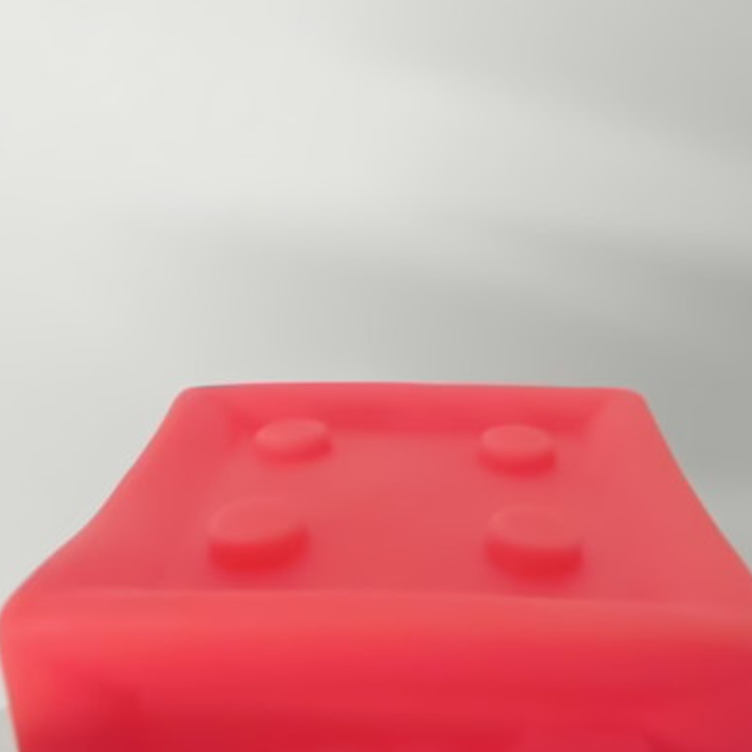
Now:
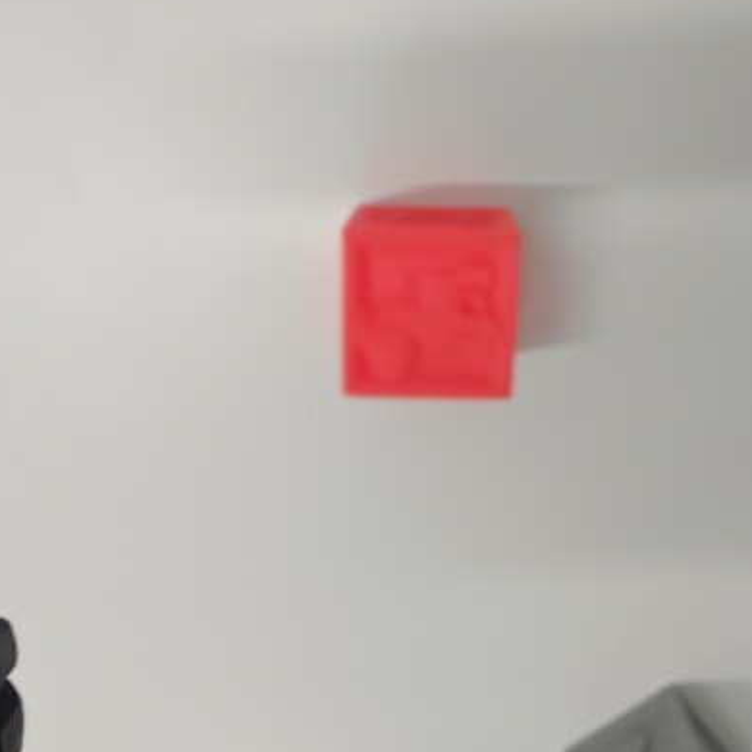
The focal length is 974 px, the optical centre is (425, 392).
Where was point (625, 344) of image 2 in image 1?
[609, 136]
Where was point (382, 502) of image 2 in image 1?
[212, 263]
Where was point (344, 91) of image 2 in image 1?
out of view
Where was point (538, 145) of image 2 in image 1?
out of view
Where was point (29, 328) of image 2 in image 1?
out of view
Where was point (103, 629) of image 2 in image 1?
out of view
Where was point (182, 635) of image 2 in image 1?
out of view
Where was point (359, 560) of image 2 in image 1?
[157, 337]
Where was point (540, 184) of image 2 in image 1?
out of view
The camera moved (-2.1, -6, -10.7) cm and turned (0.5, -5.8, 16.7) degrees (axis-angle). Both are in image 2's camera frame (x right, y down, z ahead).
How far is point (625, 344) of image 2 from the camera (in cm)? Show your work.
In image 1: (609, 136)
Lens distortion: small
Corrected for the turn = (609, 136) rotated by (-0.5, 5.8, -16.7) degrees = (629, 83)
Parallax in y = 83 - 344 = -261 px
Pixels from centre = 83 - 392 = -309 px
Depth = (focal length × move down - pixels from centre × move ahead) / parallax = (974 × (-6) - (-309) × (-10.7)) / (-261) = (-5844 - 3306.3) / (-261) = -9150.3 / (-261) = 35.1 cm
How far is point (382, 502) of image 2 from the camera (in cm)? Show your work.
In image 1: (212, 263)
Lens distortion: small
Corrected for the turn = (212, 263) rotated by (-0.5, 5.8, -16.7) degrees = (286, 325)
Parallax in y = 325 - 502 = -177 px
Pixels from centre = 325 - 392 = -67 px
Depth = (focal length × move down - pixels from centre × move ahead) / parallax = (974 × (-6) - (-67) × (-10.7)) / (-177) = (-5844 - 716.9) / (-177) = -6560.9 / (-177) = 37.1 cm
